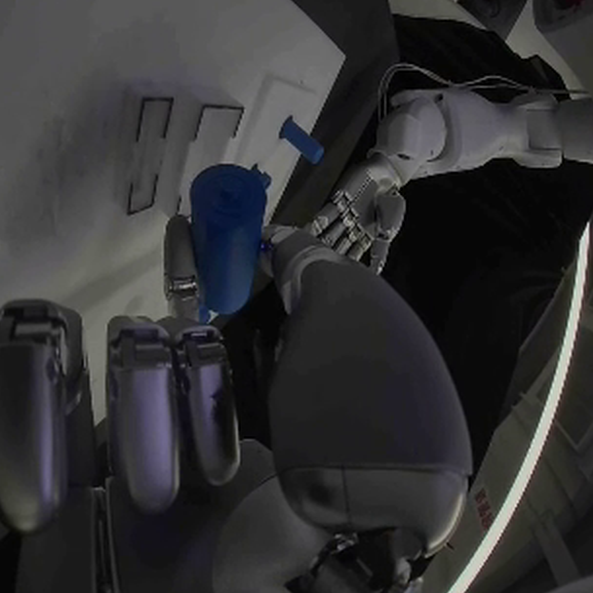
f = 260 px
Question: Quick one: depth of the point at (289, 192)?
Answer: Approx. 41.6 centimetres

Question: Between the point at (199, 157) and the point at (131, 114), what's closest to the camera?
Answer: The point at (131, 114)

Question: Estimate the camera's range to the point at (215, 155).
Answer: Approx. 17.8 centimetres

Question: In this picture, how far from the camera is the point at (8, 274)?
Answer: Approx. 7.3 centimetres

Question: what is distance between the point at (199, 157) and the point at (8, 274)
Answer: Approx. 13.4 centimetres

